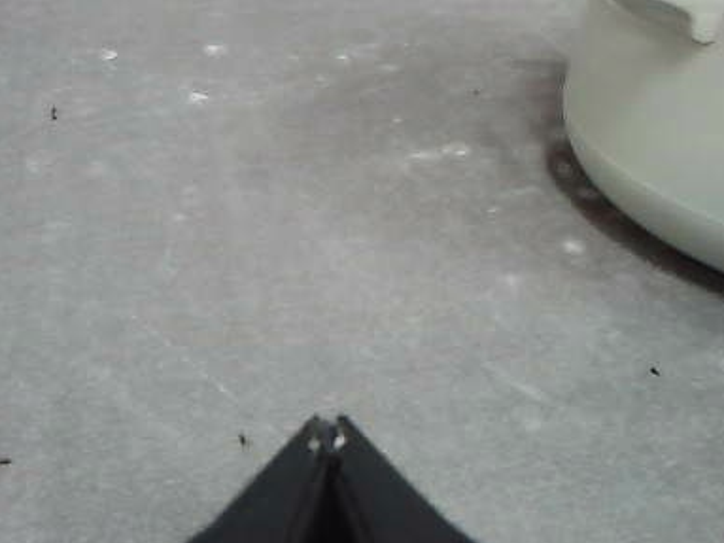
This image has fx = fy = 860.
depth of pixel (146, 443)
[A] 26.8cm
[B] 41.2cm
A

Give the depth of pixel (517, 472) relative to the camera.
[A] 12.5cm
[B] 26.8cm
B

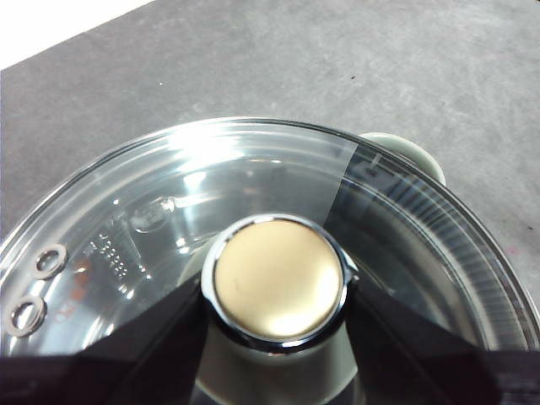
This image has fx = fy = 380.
depth of pixel (182, 327)
[A] 16.8cm
[B] 10.3cm
[C] 6.3cm
[D] 3.9cm
B

Give the depth of pixel (143, 40) relative to the camera.
[A] 48.1cm
[B] 90.7cm
[C] 322.7cm
[D] 171.1cm
A

